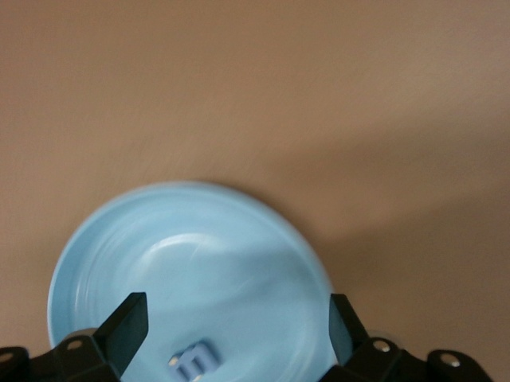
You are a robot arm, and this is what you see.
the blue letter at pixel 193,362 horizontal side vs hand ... left
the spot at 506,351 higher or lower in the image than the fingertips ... lower
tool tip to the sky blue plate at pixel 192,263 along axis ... 2.3 in
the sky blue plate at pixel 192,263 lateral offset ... 1.4 in left
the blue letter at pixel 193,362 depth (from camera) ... 8.8 in
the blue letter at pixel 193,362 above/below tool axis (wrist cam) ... 2.5 in down
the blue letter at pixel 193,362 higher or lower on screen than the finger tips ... lower
